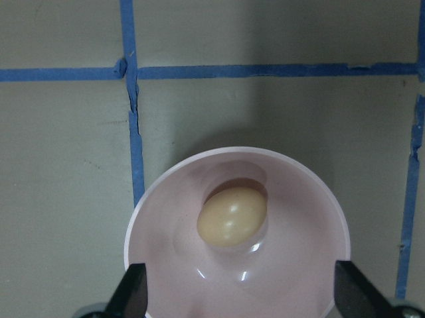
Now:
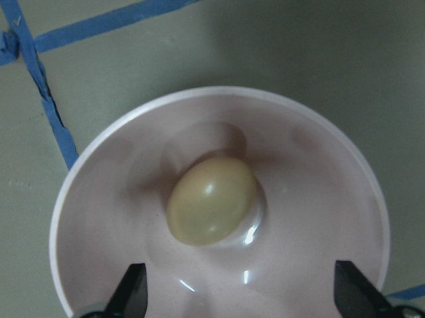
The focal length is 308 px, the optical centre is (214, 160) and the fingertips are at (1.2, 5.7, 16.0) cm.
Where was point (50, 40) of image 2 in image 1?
[149, 73]
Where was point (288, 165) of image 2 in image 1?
[291, 205]
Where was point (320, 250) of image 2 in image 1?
[297, 271]
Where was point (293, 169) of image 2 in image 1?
[294, 210]
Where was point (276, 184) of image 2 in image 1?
[279, 216]
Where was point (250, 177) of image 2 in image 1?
[264, 208]
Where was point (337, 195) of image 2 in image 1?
[319, 236]
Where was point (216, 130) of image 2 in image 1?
[248, 167]
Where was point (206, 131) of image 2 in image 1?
[242, 167]
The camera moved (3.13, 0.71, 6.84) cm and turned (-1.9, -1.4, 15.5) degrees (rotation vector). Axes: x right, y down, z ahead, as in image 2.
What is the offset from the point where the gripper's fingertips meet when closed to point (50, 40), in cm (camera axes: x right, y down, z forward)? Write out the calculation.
Match in image 1: (149, 73)
Lens distortion: small
Corrected for the turn = (149, 73) rotated by (1.9, 1.4, -15.5) degrees = (134, 82)
Parallax in x = 134 - 50 = 84 px
Pixels from centre = 134 - 214 = -80 px
Depth = (focal length * move right - pixels from centre * move ahead) / parallax = (308 * 3.13 - (-80) * 6.84) / 84 = (964.04 - (-547.2)) / 84 = 1511.24 / 84 = 18.0 cm
Right of the camera = (x - centre x) * depth / focal length = (50 - 214) * 18.0 / 308 = -9.6 cm
Down from the camera = (y - centre y) * depth / focal length = (40 - 160) * 18.0 / 308 = -7.0 cm
Offset = (right, down, depth) - fingertips = (-9.6, -7.0, 18.0) - (1.2, 5.7, 16.0) = (-10.8, -12.7, 2.0) cm
Between the fingers? no
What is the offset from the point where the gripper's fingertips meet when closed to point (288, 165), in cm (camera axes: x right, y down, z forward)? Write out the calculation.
Match in image 1: (291, 205)
Lens distortion: small
Corrected for the turn = (291, 205) rotated by (1.9, 1.4, -15.5) degrees = (307, 172)
Parallax in x = 307 - 288 = 19 px
Pixels from centre = 307 - 214 = 93 px
Depth = (focal length * move right - pixels from centre * move ahead) / parallax = (308 * 3.13 - 93 * 6.84) / 19 = (964.04 - 636.12) / 19 = 327.92 / 19 = 17.3 cm
Right of the camera = (x - centre x) * depth / focal length = (288 - 214) * 17.3 / 308 = 4.2 cm
Down from the camera = (y - centre y) * depth / focal length = (165 - 160) * 17.3 / 308 = 0.3 cm
Offset = (right, down, depth) - fingertips = (4.2, 0.3, 17.3) - (1.2, 5.7, 16.0) = (3.0, -5.4, 1.3) cm
Between the fingers? no
